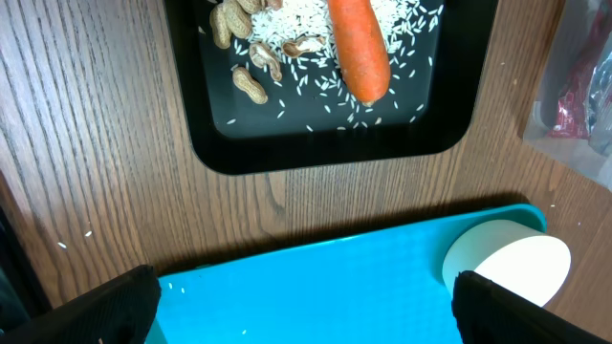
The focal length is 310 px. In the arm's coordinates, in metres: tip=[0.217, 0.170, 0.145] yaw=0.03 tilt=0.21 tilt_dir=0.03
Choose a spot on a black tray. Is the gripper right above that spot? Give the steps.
Black tray: pixel (271, 143)
Where the gripper would land: (263, 130)
Gap right in the picture ~ 0.006 m
Gap up in the picture ~ -0.009 m
Picture right, in the arm's axes = (cos(yaw), sin(yaw)) = (cos(0.03), sin(0.03)) = (1.000, 0.030)
Picture up, in the arm's axes = (-sin(yaw), cos(yaw)) = (-0.030, 1.000)
Move = gap right * picture right + gap up * picture up = 0.006 * (1.000, 0.030) + (-0.009) * (-0.030, 1.000) = (0.006, -0.009) m
Target = tip + move = (0.217, 0.170) + (0.006, -0.009) = (0.223, 0.161) m
Length of the move = sqrt(0.006**2 + (-0.009)**2) = 0.011 m
Lined up (within 0.02 m)? 0.011 < 0.02, so yes
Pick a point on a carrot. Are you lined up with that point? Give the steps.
Carrot: pixel (360, 41)
Where the gripper would land: (263, 130)
Gap right in the picture ~ 0.059 m
Gap up in the picture ~ 0.062 m
Picture right, in the arm's axes = (cos(yaw), sin(yaw)) = (cos(0.03), sin(0.03)) = (1.000, 0.030)
Picture up, in the arm's axes = (-sin(yaw), cos(yaw)) = (-0.030, 1.000)
Move = gap right * picture right + gap up * picture up = 0.059 * (1.000, 0.030) + 0.062 * (-0.030, 1.000) = (0.057, 0.064) m
Target = tip + move = (0.217, 0.170) + (0.057, 0.064) = (0.274, 0.234) m
Length of the move = sqrt(0.057**2 + 0.064**2) = 0.086 m
Lined up (within 0.02 m)? 0.086 >= 0.02, so no
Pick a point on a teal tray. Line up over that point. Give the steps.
Teal tray: pixel (351, 290)
Where the gripper would land: (263, 130)
Gap right in the picture ~ 0.082 m
Gap up in the picture ~ -0.179 m
Picture right, in the arm's axes = (cos(yaw), sin(yaw)) = (cos(0.03), sin(0.03)) = (1.000, 0.030)
Picture up, in the arm's axes = (-sin(yaw), cos(yaw)) = (-0.030, 1.000)
Move = gap right * picture right + gap up * picture up = 0.082 * (1.000, 0.030) + (-0.179) * (-0.030, 1.000) = (0.087, -0.177) m
Target = tip + move = (0.217, 0.170) + (0.087, -0.177) = (0.304, -0.007) m
Length of the move = sqrt(0.087**2 + (-0.177)**2) = 0.197 m
Lined up to begin with (within 0.02 m)? 0.197 >= 0.02, so no
